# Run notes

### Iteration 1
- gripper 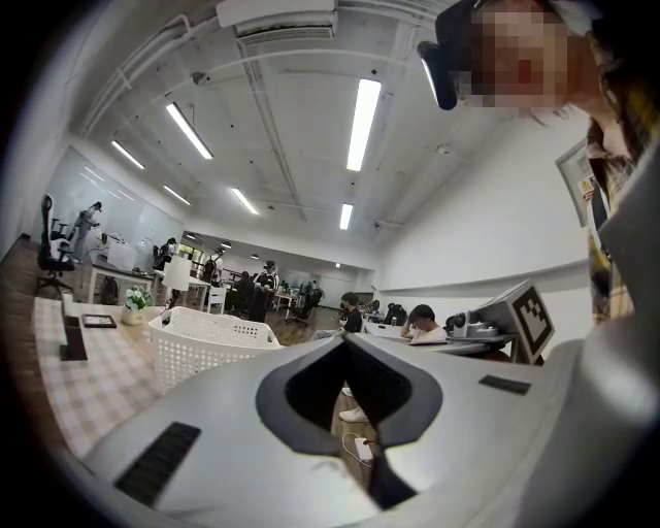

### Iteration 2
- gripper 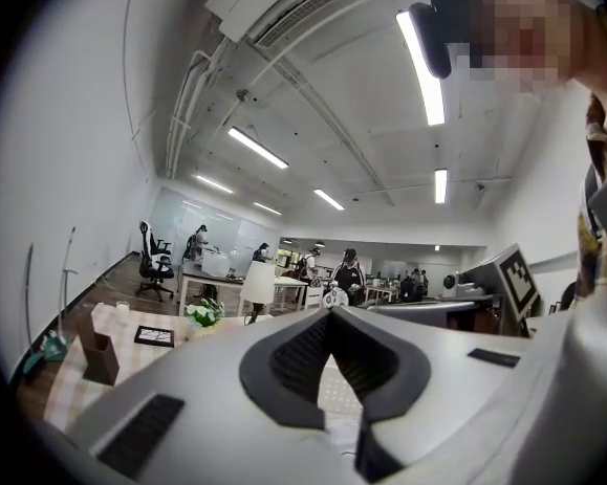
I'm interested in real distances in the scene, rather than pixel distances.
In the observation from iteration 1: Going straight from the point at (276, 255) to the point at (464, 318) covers 18.6 feet.
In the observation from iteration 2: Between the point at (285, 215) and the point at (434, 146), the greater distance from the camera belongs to the point at (285, 215).
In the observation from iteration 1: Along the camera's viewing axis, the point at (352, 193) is 11.0 feet out.
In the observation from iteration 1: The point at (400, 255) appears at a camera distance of 12.1 feet.
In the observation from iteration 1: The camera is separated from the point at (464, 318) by 0.5 feet.
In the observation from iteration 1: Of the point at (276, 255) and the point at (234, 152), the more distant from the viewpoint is the point at (276, 255).
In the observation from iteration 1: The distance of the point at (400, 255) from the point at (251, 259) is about 16.0 feet.
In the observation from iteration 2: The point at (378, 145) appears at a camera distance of 7.5 feet.
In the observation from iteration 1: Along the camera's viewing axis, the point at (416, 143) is 5.9 feet out.
